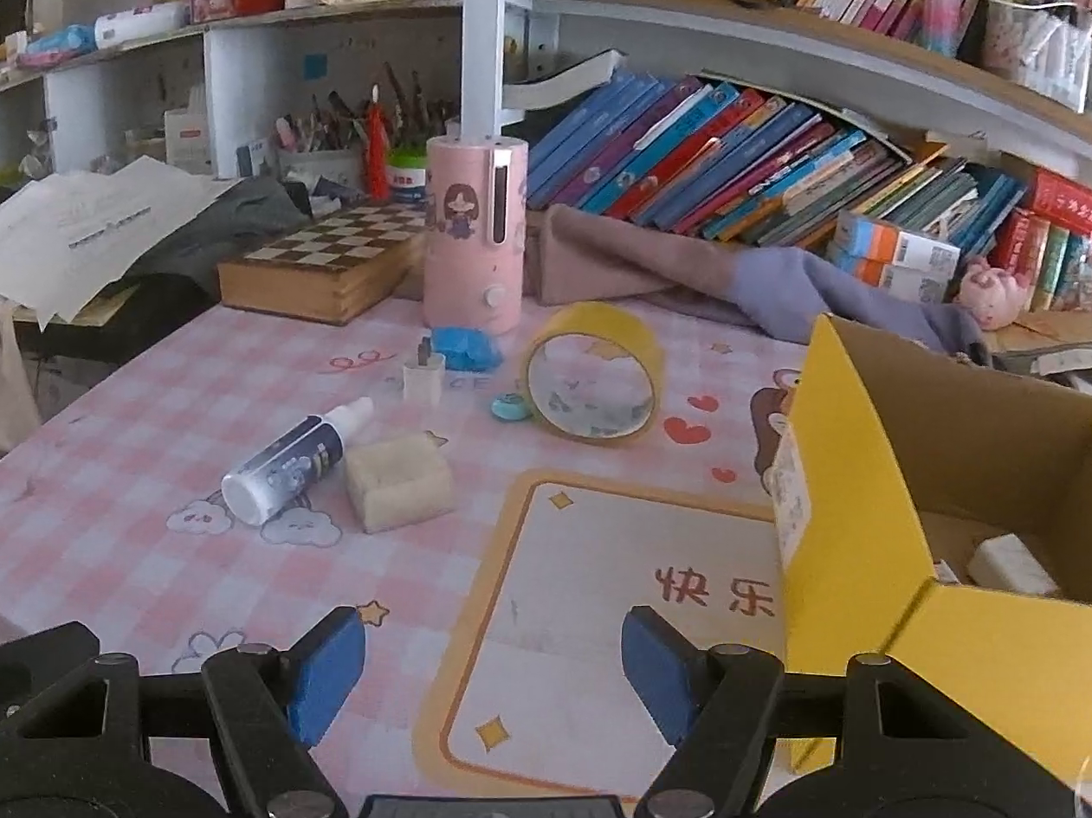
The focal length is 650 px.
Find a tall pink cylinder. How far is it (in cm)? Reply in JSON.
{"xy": [474, 203], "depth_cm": 47.2}
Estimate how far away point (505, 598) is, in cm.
31.0
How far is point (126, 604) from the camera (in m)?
0.290
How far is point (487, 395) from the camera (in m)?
0.464
